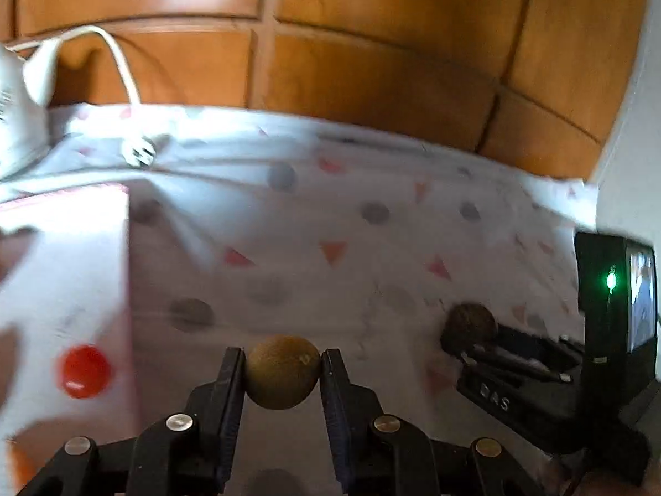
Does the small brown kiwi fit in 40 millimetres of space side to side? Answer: Yes.
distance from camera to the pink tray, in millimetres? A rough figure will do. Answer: 215
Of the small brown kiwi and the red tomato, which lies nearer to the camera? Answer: small brown kiwi
